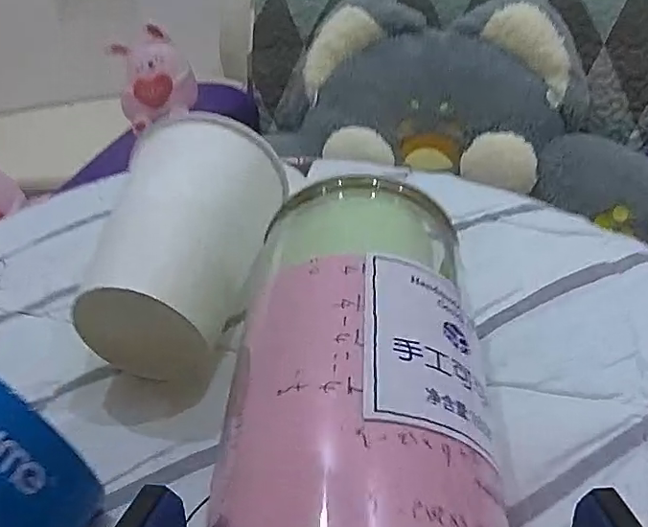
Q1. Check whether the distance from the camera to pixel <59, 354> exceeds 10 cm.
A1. Yes.

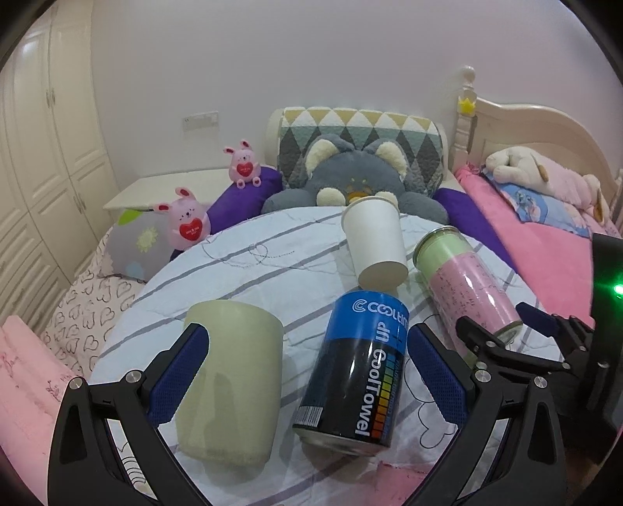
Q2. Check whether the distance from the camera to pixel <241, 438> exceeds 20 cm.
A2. No.

